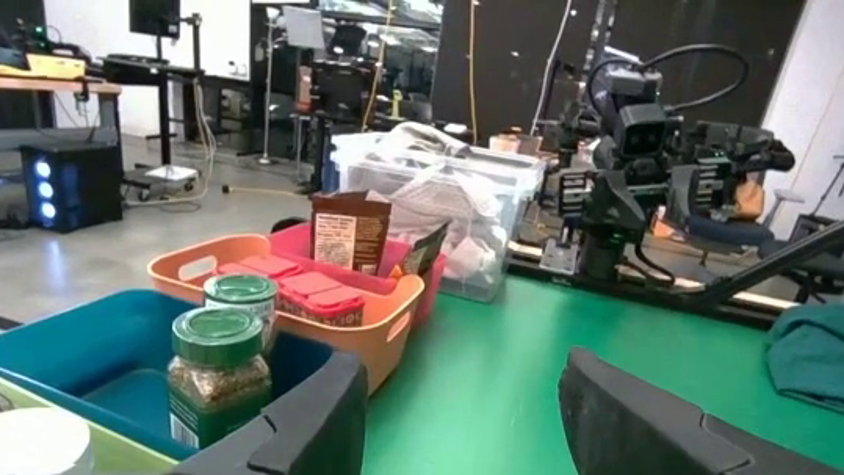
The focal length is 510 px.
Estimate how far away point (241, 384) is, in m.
0.282
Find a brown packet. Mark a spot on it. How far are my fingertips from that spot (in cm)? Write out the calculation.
Where the fingertips would meet: pixel (461, 376), depth ≈ 11.0 cm
Brown packet: pixel (349, 217), depth ≈ 54.3 cm
Ahead = object depth − fingertip depth = 54.3 − 11.0 = 43.3 cm
Right of the fingertips ≈ -7.9 cm
Down from the fingertips ≈ -9.4 cm
Distance = √(ahead² + right² + down²) = √(43.3² + (-7.9)² + (-9.4)²) = 45.0 cm
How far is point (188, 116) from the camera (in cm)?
549.5
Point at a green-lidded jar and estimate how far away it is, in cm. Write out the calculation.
Position in the image: (220, 375)
Edge pixels: (169, 377), (270, 377)
Apparent size = 270 − 169 = 101 px
Real size ≈ 5.4 cm
Depth = focal length × real size ÷ apparent size = 510 × 5.4 ÷ 101 = 27.3 cm
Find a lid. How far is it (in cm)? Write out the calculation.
Position in the image: (216, 334)
Edge pixels: (173, 338), (260, 338)
Apparent size = 260 − 173 = 87 px
Real size ≈ 4.4 cm
Depth = focal length × real size ÷ apparent size = 510 × 4.4 ÷ 87 = 25.8 cm
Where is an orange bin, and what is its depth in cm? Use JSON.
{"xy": [182, 268], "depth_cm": 46.0}
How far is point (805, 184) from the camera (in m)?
4.761
